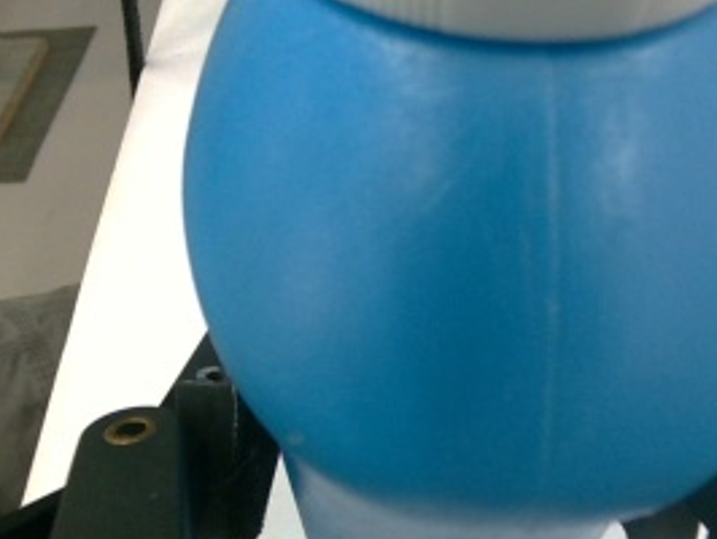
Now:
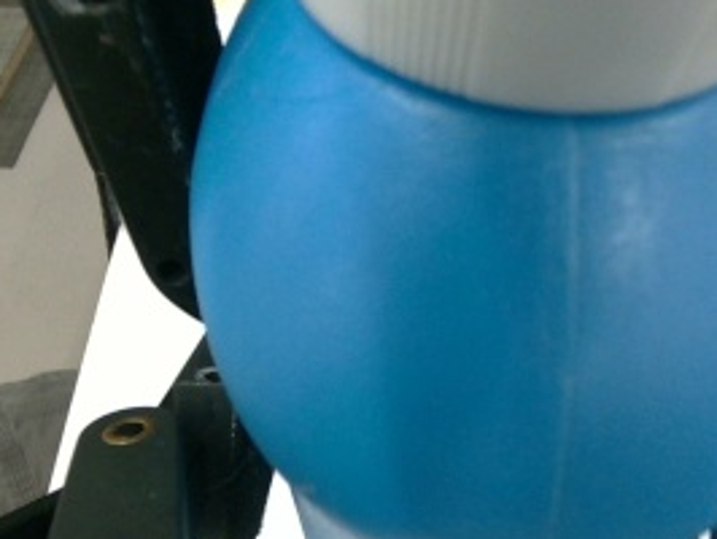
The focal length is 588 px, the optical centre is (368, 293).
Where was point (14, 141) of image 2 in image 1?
[25, 157]
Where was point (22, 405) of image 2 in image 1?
[44, 305]
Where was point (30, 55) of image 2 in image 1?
[38, 79]
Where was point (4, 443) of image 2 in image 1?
[27, 335]
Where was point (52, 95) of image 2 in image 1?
[61, 114]
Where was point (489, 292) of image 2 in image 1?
moved
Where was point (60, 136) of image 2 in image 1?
[71, 148]
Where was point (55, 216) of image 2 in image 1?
[67, 222]
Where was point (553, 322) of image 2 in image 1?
moved
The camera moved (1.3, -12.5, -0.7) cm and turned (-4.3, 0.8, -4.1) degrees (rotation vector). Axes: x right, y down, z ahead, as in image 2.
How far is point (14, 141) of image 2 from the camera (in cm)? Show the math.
Same point in image 1: (25, 157)
Lens distortion: small
With the camera's turn undone = (25, 157) rotated by (4.3, -0.8, 4.1) degrees = (19, 83)
Parallax in y = 83 - 141 = -58 px
Pixels from centre = 83 - 293 = -210 px
Depth = (focal length × move down - pixels from centre × move ahead) / parallax = (588 × (-12.5) - (-210) × (-0.7)) / (-58) = (-7350 - 147) / (-58) = -7497 / (-58) = 129.3 cm
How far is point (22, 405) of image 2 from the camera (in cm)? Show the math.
Same point in image 1: (44, 305)
Lens distortion: small
With the camera's turn undone = (44, 305) rotated by (4.3, -0.8, 4.1) degrees = (34, 237)
Parallax in y = 237 - 405 = -168 px
Pixels from centre = 237 - 293 = -56 px
Depth = (focal length × move down - pixels from centre × move ahead) / parallax = (588 × (-12.5) - (-56) × (-0.7)) / (-168) = (-7350 - 39.2) / (-168) = -7389.2 / (-168) = 44.0 cm
